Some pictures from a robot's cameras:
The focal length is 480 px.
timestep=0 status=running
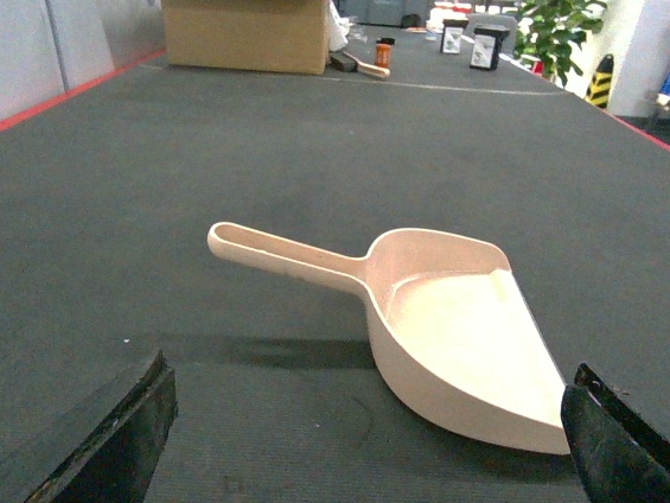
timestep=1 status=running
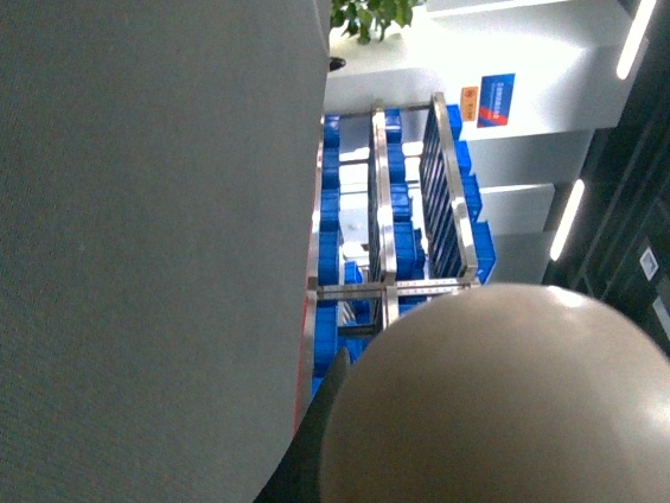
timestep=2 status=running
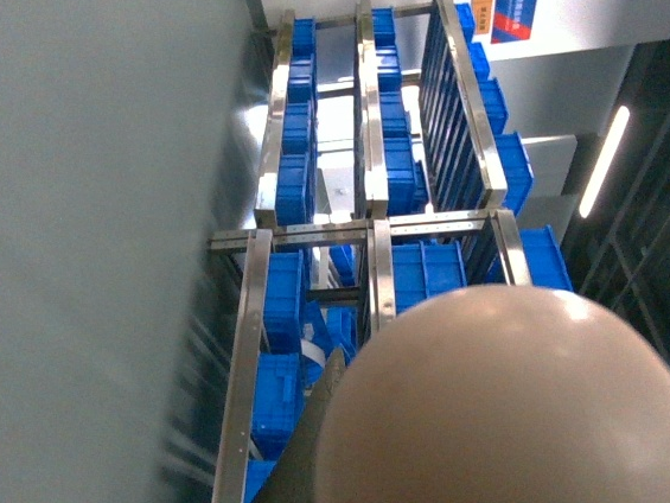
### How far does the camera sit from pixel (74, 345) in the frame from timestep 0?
approx. 38.6 cm

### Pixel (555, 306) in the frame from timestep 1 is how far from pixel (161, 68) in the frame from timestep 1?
approx. 34.1 cm

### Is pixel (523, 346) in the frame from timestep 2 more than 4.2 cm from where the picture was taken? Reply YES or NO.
YES

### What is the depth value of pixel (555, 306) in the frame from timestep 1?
approx. 8.1 cm

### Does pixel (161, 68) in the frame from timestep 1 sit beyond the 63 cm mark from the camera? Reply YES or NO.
NO

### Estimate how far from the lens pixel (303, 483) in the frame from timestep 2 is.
approx. 8.7 cm

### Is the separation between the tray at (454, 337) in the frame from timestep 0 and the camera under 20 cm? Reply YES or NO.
NO

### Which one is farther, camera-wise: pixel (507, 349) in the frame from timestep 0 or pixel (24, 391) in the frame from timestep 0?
pixel (507, 349) in the frame from timestep 0

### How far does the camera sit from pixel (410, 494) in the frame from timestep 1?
approx. 7.1 cm

